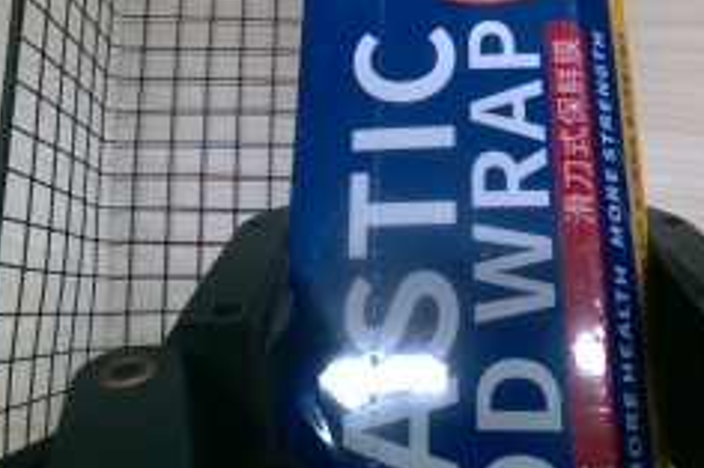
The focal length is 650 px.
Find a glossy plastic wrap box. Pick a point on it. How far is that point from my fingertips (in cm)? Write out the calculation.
Where the fingertips would meet: at (452, 254), depth ≈ 11.4 cm
Glossy plastic wrap box: at (469, 430), depth ≈ 7.9 cm
Forward = object depth - fingertip depth = 7.9 - 11.4 = -3.5 cm
Right of the fingertips ≈ -0.1 cm
Down from the fingertips ≈ 1.9 cm
Total distance = √(forward² + right² + down²) = √((-3.5)² + (-0.1)² + 1.9²) = 4.0 cm
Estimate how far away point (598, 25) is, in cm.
9.2
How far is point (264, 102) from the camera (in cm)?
25.8
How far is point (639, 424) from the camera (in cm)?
7.8
